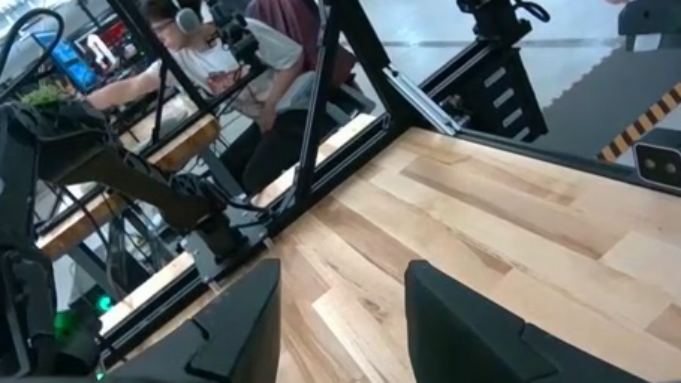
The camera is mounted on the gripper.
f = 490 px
The spot at <588, 344> — depth? I need it in centimetres. Digits only.
=> 39.8
Judging from the image, how far is the spot at <550, 292> from the spot at <105, 265>? I need it in centimetres. Digits only.
=> 179.5
The spot at <105, 265> nearer to the lens than the spot at <550, 292>? Yes or no?
=> no
